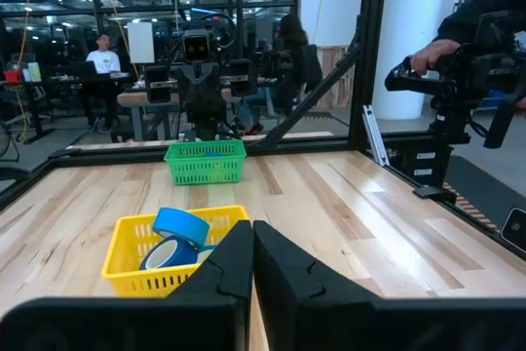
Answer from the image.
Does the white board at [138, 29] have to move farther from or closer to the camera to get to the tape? closer
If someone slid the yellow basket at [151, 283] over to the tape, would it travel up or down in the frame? up
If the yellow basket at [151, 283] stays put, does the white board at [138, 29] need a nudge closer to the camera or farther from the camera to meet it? closer
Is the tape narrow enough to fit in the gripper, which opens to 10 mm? nope
